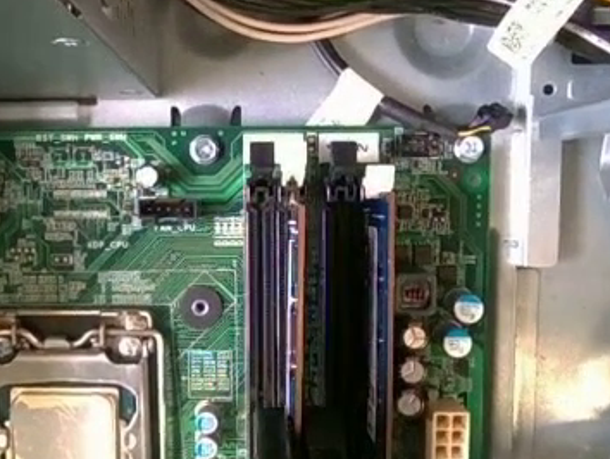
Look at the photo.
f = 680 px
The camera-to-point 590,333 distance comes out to 0.216 metres.
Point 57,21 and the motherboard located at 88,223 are 0.090 metres apart.
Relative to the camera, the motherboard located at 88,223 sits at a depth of 0.184 metres.
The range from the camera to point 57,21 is 0.103 metres.
